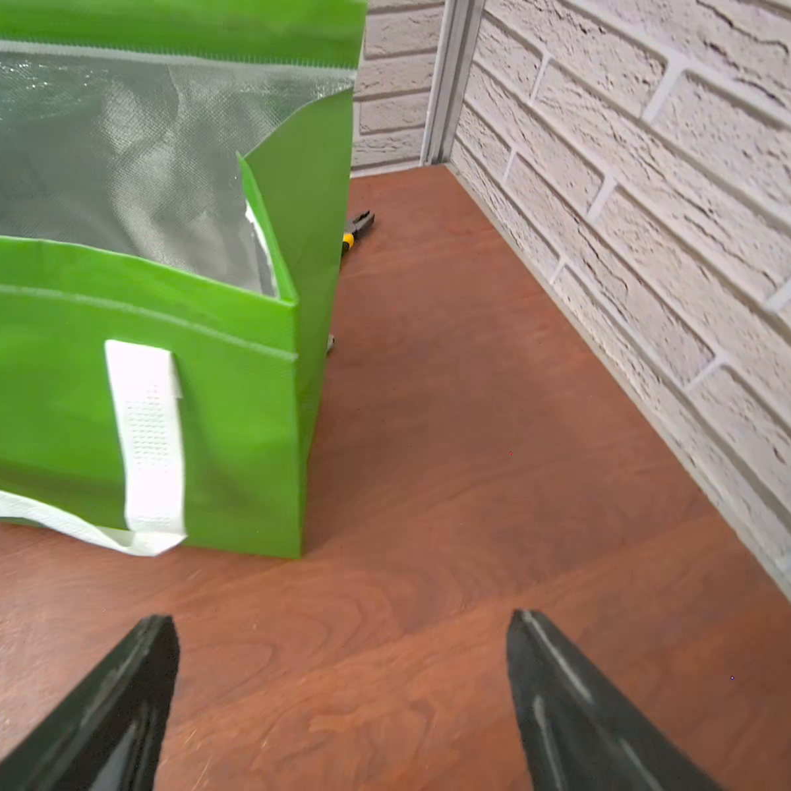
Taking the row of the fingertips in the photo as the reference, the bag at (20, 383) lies above it.
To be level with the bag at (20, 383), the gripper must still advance 124 millimeters.
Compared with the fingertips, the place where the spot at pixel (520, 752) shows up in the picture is lower.
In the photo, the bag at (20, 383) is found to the left of the gripper.
